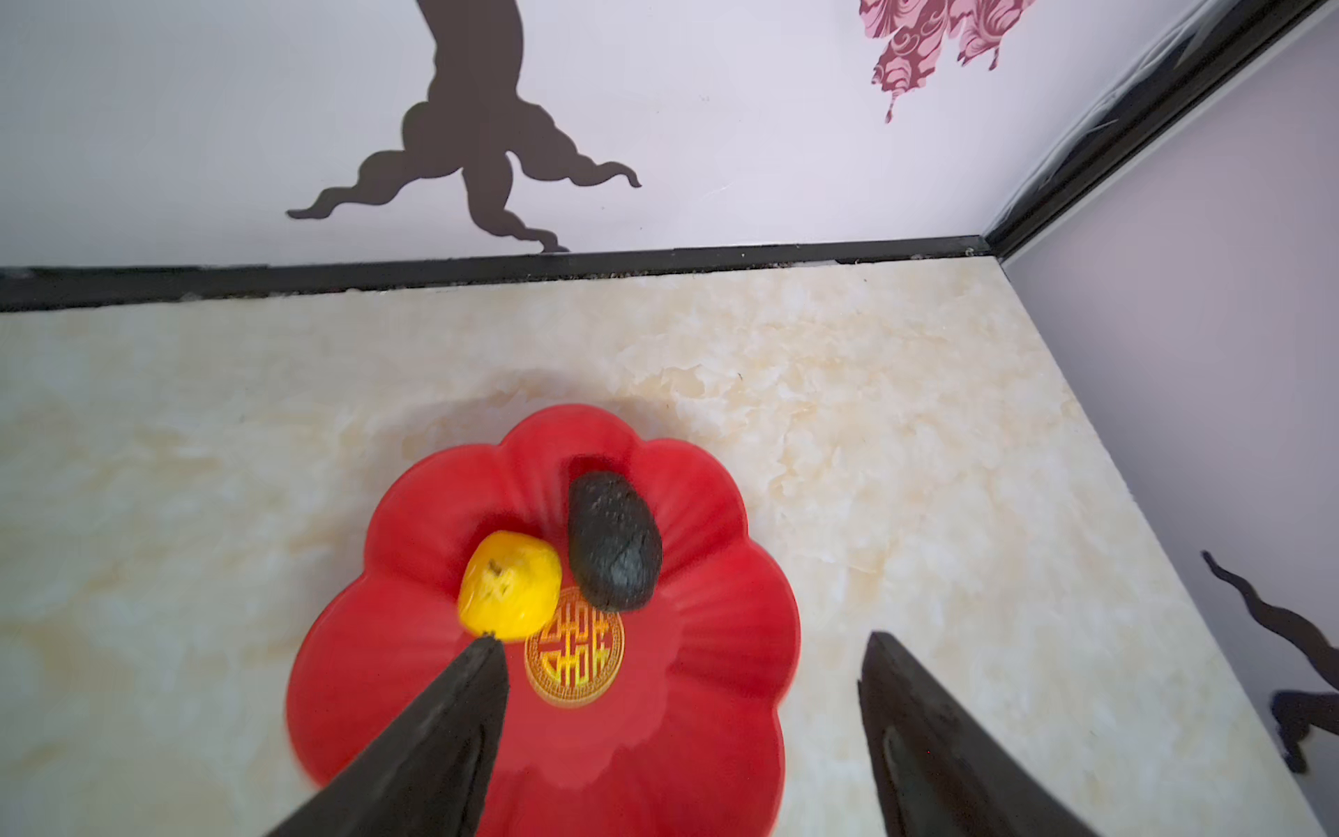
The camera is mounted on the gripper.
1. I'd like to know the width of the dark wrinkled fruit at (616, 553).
Measured across, the dark wrinkled fruit at (616, 553) comes to 0.053 m.
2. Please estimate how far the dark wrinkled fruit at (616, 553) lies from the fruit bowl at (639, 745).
The vector from the dark wrinkled fruit at (616, 553) to the fruit bowl at (639, 745) has a length of 0.112 m.
